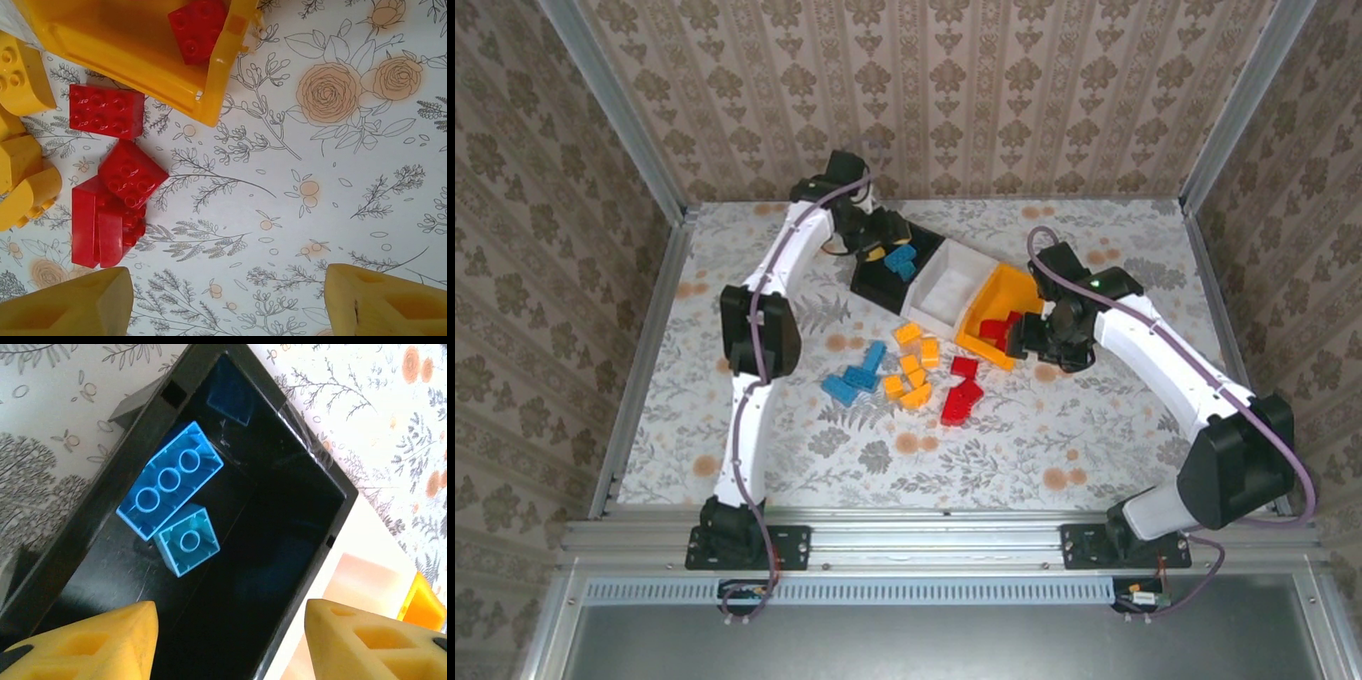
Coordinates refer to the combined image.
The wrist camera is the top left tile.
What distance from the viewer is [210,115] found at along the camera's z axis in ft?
0.570

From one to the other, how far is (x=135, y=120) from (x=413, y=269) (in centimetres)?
22.3

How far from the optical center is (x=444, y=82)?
183mm

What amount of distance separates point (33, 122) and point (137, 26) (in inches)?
4.73

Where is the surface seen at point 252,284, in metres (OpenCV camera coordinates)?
(0.023, 0.093, 0.252)

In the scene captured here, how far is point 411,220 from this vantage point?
0.693 ft

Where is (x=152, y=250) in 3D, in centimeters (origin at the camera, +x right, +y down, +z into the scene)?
(-5.9, 6.9, 26.2)

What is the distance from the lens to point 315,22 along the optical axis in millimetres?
188

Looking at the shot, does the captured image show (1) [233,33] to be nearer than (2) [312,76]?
Yes

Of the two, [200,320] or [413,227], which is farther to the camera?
[200,320]

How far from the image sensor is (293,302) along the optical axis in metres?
0.249

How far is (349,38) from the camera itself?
18.7cm

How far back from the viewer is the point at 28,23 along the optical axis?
0.171 m

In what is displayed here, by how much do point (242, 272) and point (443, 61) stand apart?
19.8cm

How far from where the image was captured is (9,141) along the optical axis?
0.232 meters

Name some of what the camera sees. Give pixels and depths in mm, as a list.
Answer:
- orange bin (126,57): 173 mm

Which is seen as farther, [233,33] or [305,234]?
[305,234]

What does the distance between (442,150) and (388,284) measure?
159mm
